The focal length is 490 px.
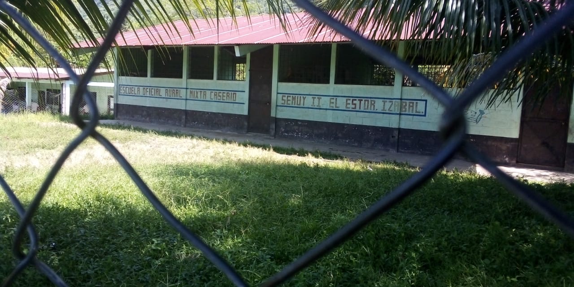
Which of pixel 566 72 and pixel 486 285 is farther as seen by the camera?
pixel 566 72

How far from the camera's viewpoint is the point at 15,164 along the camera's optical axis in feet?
20.1

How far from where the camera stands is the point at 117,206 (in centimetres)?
405

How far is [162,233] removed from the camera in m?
3.46

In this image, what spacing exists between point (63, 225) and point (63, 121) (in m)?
9.71

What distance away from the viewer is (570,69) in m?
3.55

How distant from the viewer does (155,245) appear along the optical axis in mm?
3227

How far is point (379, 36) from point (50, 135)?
7684 millimetres

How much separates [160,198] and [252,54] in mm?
7243

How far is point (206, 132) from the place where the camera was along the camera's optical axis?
11.3 meters

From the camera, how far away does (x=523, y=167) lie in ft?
25.4

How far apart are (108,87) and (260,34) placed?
31.0 ft

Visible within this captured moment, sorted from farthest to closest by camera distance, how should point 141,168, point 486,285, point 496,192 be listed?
point 141,168 → point 496,192 → point 486,285

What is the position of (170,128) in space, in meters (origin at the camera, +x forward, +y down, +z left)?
(11.86, -0.35, 2.83)

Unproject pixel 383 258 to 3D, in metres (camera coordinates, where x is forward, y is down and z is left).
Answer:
(3.11, 0.73, -0.62)

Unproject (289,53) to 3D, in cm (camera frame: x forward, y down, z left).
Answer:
(1049, -194, -5)

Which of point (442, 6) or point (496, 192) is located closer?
point (442, 6)

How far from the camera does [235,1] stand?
253cm

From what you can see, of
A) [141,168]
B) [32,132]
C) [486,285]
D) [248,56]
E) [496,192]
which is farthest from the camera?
[248,56]

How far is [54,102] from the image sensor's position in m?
19.0

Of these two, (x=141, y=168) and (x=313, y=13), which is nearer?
(x=313, y=13)

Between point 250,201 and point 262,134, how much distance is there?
6804 millimetres

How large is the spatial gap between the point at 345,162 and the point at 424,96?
259cm
